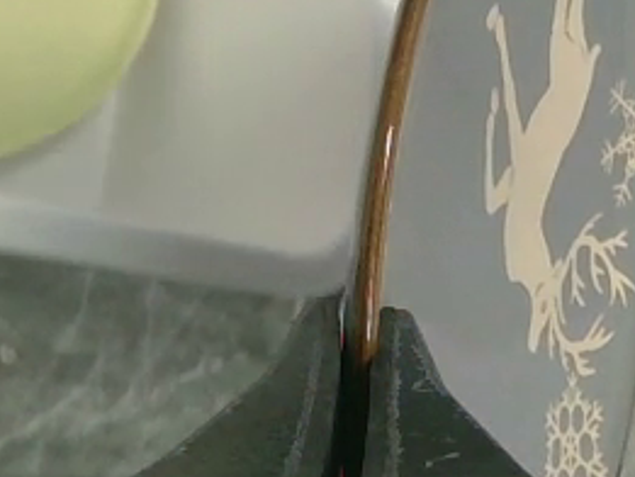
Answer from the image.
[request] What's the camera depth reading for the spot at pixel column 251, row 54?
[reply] The scene depth at the spot at pixel column 251, row 54 is 14.3 inches.
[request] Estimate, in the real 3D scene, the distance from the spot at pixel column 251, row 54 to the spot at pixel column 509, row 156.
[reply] The vector from the spot at pixel column 251, row 54 to the spot at pixel column 509, row 156 has a length of 6.9 inches.
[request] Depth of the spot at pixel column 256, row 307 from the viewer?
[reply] Measured from the camera, the spot at pixel column 256, row 307 is 19.4 inches away.
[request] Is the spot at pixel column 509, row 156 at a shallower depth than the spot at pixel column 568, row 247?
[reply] Yes.
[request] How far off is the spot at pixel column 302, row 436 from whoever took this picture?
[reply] The spot at pixel column 302, row 436 lies at roughly 3.6 inches from the camera.
